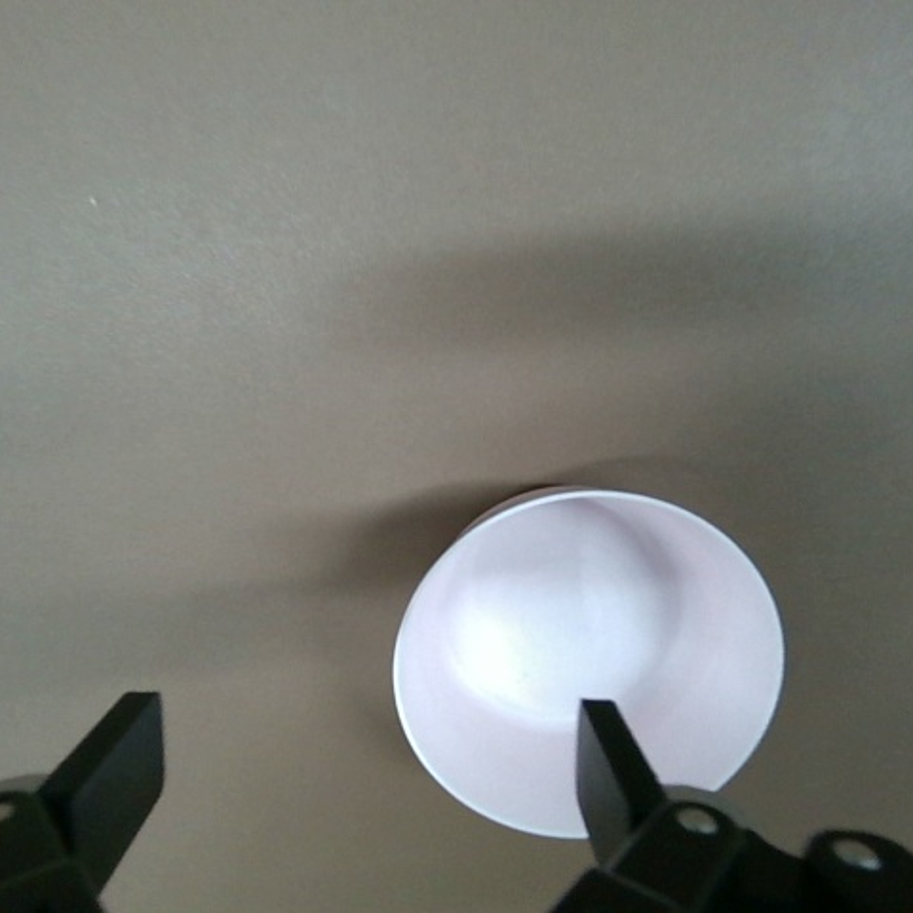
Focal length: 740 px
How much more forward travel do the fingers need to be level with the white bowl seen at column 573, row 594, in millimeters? 99 mm
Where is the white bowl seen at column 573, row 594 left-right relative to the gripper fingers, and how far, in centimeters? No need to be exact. 7 cm right
